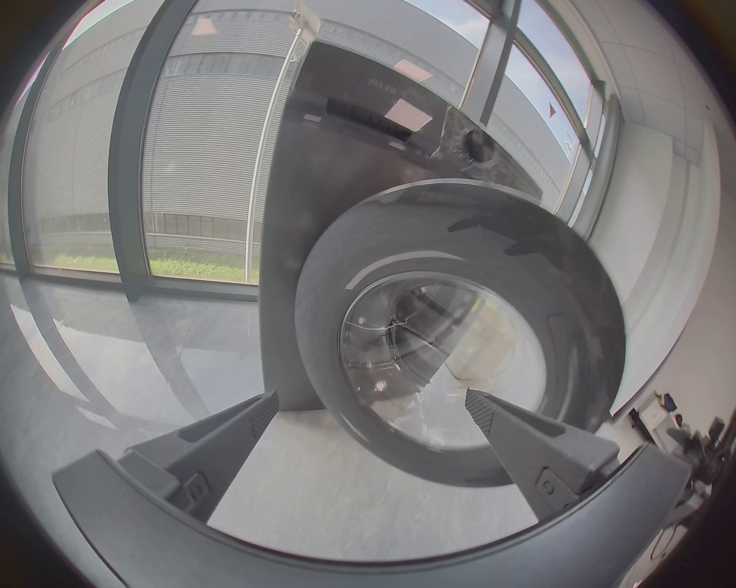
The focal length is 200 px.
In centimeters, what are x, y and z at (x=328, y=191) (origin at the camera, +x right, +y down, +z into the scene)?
(-5.3, -14.0, 25.1)

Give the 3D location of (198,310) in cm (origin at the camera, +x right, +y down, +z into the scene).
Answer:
(-78.9, 7.7, 75.8)

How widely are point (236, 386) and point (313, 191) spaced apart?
26.00 inches

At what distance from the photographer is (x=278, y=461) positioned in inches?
16.56

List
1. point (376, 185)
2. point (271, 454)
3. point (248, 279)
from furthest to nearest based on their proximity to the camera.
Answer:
point (248, 279), point (271, 454), point (376, 185)

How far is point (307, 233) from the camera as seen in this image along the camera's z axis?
27.6cm

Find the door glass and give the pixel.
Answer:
[437,360]

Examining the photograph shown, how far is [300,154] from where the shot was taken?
21.3 cm

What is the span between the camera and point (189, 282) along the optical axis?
2.633 ft

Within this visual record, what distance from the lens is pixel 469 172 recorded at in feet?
0.924

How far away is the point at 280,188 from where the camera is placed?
23.0cm

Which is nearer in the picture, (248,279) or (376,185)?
(376,185)

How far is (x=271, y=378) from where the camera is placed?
431 mm

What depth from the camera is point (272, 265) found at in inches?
11.30

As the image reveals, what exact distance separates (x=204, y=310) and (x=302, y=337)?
780 millimetres

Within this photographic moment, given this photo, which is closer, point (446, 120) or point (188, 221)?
point (446, 120)

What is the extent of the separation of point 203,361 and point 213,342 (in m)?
0.100

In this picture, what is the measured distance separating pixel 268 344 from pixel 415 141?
1.428 feet
